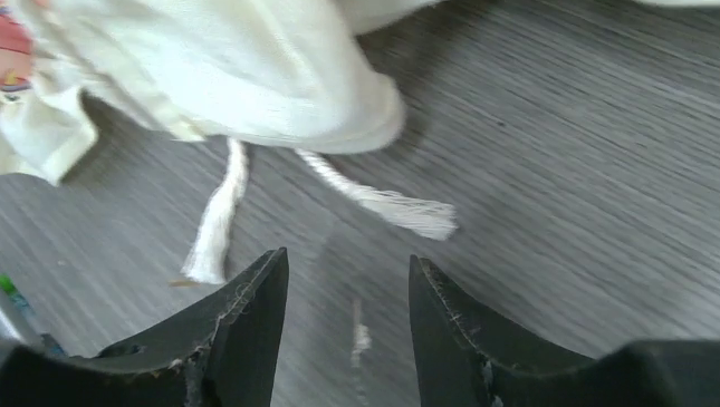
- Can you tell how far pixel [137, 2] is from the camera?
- 0.102 metres
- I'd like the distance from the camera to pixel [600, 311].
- 0.145 metres
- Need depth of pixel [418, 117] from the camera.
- 0.179 metres
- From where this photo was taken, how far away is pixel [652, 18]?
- 0.154 metres
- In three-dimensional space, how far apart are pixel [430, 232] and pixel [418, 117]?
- 0.043 metres
